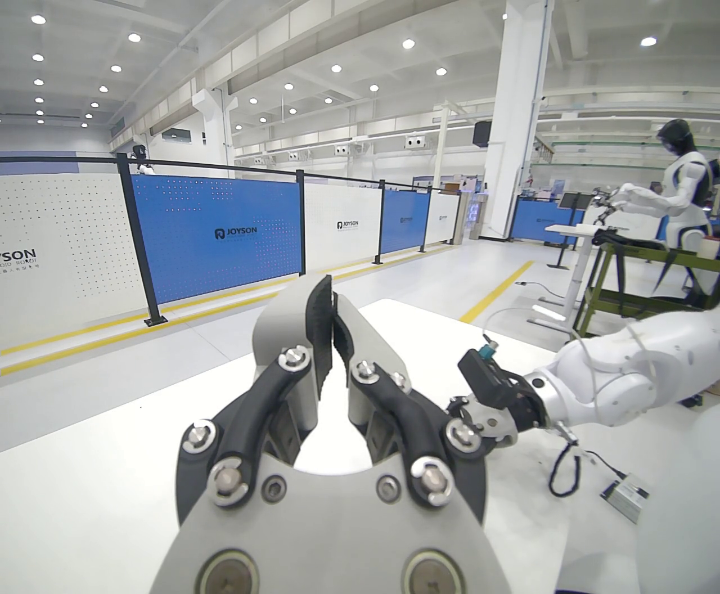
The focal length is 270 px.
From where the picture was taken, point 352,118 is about 7.42m away.
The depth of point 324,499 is 0.07m.
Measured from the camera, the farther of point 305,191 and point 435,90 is point 435,90.
